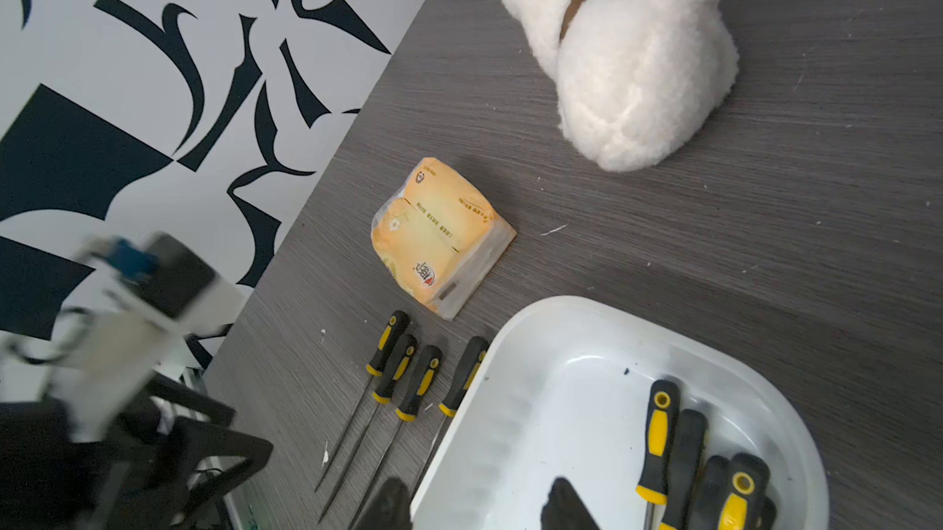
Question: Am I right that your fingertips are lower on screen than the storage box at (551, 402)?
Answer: Yes.

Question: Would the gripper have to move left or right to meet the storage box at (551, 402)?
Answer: Right.

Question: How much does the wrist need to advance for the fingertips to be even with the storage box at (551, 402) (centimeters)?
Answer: 13.9 centimeters.

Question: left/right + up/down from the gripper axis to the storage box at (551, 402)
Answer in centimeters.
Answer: Right by 4.4 centimeters, down by 10.7 centimeters.

